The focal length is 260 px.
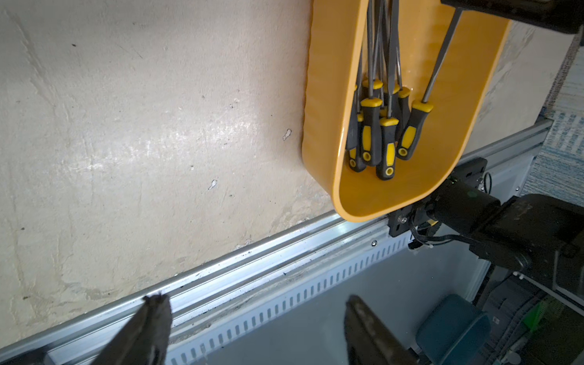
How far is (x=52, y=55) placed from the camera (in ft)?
0.425

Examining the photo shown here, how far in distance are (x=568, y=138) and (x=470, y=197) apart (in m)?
0.308

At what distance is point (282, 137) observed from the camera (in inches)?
9.45

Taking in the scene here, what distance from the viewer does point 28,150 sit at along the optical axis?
143 millimetres

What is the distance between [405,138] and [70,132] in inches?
11.30

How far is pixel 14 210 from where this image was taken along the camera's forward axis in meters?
0.153

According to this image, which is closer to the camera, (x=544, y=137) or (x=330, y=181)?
(x=330, y=181)

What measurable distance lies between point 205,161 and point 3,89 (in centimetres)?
12.7

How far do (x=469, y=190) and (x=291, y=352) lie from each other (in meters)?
0.333

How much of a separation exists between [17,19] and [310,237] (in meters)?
0.301

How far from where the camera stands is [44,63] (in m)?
0.129

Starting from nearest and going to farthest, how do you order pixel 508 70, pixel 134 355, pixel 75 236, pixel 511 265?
pixel 134 355 < pixel 75 236 < pixel 511 265 < pixel 508 70

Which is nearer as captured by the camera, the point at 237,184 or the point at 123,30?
the point at 123,30

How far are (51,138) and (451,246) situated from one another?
620mm

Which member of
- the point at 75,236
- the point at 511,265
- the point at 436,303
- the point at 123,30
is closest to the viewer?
the point at 123,30

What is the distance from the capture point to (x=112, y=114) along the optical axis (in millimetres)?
159

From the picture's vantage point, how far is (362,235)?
1.255ft

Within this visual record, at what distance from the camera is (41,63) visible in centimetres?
12.8

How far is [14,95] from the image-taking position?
128mm

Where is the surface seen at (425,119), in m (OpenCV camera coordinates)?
(0.128, -0.059, 0.271)

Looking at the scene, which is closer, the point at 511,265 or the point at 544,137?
the point at 511,265

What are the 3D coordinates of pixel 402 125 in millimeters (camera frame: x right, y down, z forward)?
(109, -56, 280)

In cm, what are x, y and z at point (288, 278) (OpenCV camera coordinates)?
(-0.6, 10.8, 33.3)
